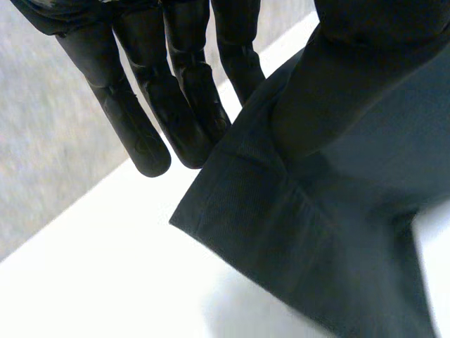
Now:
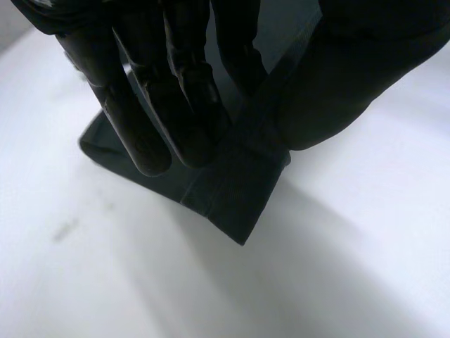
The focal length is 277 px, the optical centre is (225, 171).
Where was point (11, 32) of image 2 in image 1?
[92, 178]
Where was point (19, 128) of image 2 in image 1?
[93, 310]
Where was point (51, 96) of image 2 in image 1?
[131, 267]
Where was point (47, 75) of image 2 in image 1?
[125, 235]
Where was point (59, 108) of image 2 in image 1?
[141, 291]
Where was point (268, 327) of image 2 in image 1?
out of view
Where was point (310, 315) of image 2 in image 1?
out of view
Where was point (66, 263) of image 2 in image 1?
out of view
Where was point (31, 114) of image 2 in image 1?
[108, 291]
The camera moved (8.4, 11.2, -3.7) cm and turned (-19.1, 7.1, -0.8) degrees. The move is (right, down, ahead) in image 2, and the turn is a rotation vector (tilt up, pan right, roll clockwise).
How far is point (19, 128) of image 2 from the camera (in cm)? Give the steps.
In image 1: (93, 310)
Lens distortion: small
Without the rotation = (93, 310) rotated by (19.1, -7.1, 0.8) degrees = (63, 211)
Parallax in y = 211 - 128 = 83 px
Pixels from centre = 211 - 171 = 40 px
Depth = (focal length * move down - pixels from centre * move ahead) / parallax = (277 * 11.2 - 40 * (-3.7)) / 83 = (3102.4 - (-148)) / 83 = 3250.4 / 83 = 39.2 cm
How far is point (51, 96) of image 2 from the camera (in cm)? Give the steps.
In image 1: (131, 267)
Lens distortion: small
Without the rotation = (131, 267) rotated by (19.1, -7.1, 0.8) degrees = (97, 172)
Parallax in y = 172 - 96 = 76 px
Pixels from centre = 172 - 171 = 1 px
Depth = (focal length * move down - pixels from centre * move ahead) / parallax = (277 * 11.2 - 1 * (-3.7)) / 76 = (3102.4 - (-3.7)) / 76 = 3106.1 / 76 = 40.9 cm
